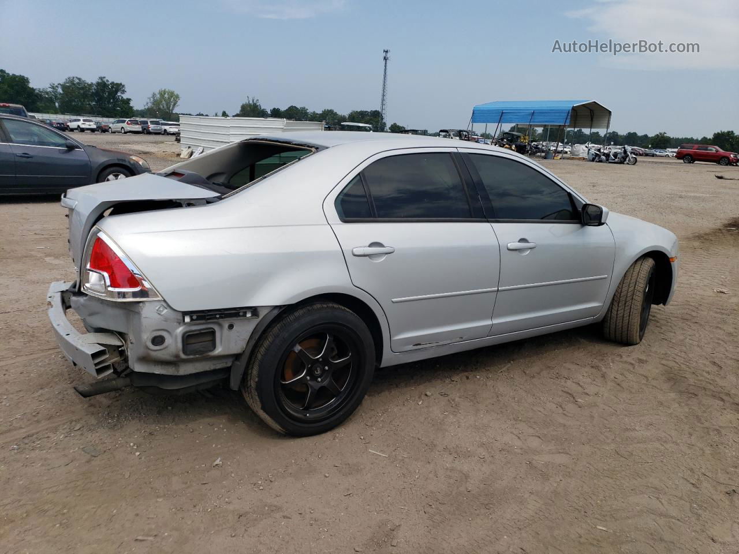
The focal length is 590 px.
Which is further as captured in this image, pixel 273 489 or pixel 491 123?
pixel 491 123

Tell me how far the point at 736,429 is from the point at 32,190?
1046 cm

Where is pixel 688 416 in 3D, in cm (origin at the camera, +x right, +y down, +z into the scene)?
(198, 87, 368)

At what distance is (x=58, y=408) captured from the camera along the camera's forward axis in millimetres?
3346

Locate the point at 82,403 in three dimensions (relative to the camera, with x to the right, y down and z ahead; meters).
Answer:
(-1.66, 0.73, 3.41)

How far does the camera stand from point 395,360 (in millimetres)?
3520

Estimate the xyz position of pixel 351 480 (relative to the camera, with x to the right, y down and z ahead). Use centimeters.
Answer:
(-9, 99, 288)

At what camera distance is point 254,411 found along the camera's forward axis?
306 centimetres

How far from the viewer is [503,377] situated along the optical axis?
4.12 metres

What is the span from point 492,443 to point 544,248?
1395 millimetres

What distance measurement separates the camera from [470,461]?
10.1 ft

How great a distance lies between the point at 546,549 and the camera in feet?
8.19

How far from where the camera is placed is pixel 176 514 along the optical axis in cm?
256

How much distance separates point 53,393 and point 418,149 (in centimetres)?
263

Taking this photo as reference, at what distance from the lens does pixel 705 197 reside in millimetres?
16094

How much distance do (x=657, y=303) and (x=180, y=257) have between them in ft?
13.6

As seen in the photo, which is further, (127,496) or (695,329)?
(695,329)

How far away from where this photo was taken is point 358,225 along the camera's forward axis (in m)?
3.21

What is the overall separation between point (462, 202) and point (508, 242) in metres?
0.39

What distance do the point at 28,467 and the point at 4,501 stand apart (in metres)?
0.26

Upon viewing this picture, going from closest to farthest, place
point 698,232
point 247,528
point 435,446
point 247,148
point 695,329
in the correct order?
point 247,528 → point 435,446 → point 247,148 → point 695,329 → point 698,232

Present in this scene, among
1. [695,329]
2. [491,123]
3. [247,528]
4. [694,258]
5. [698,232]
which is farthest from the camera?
[491,123]

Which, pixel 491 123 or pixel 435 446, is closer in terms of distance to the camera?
pixel 435 446
